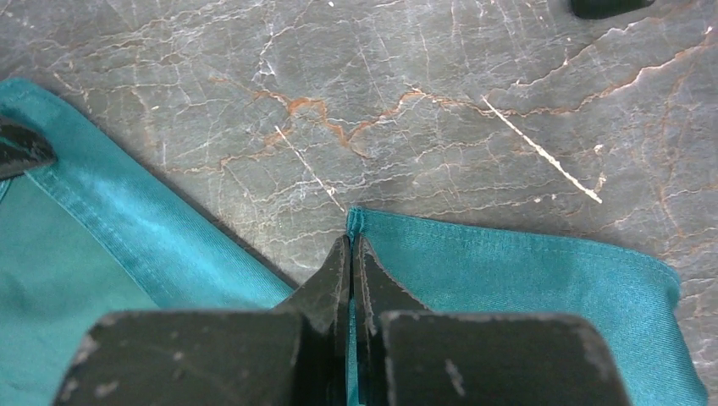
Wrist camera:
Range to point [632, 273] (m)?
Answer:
around 0.15 metres
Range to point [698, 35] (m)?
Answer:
around 0.16 metres
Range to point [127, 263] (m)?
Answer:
around 0.15 metres
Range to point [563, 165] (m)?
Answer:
around 0.16 metres
